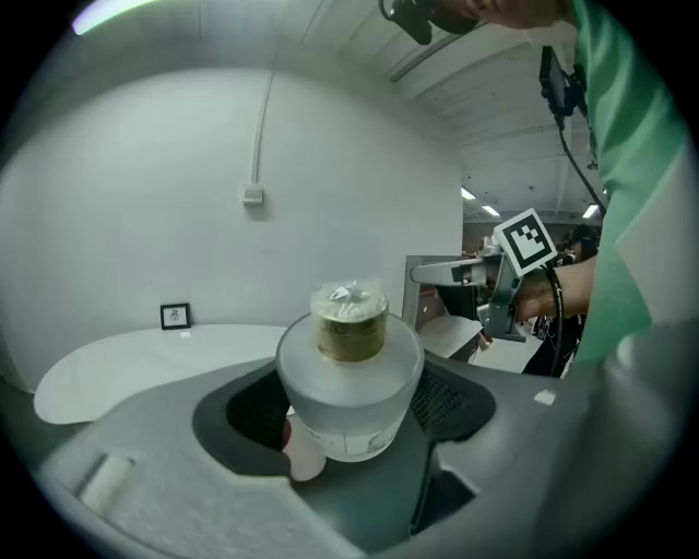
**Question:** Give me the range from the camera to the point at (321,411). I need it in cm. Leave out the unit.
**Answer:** 5.4

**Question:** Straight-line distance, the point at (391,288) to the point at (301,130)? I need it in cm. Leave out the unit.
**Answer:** 114.2

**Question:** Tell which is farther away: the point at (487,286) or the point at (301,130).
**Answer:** point at (301,130)

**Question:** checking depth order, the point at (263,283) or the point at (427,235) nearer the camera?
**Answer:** point at (263,283)

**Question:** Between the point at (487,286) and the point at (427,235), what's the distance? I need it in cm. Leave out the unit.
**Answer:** 124.5

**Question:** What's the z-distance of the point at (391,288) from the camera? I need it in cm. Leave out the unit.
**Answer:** 116.2

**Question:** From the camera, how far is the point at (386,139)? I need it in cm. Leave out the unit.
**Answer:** 95.5

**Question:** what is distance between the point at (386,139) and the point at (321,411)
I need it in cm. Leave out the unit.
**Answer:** 140.3

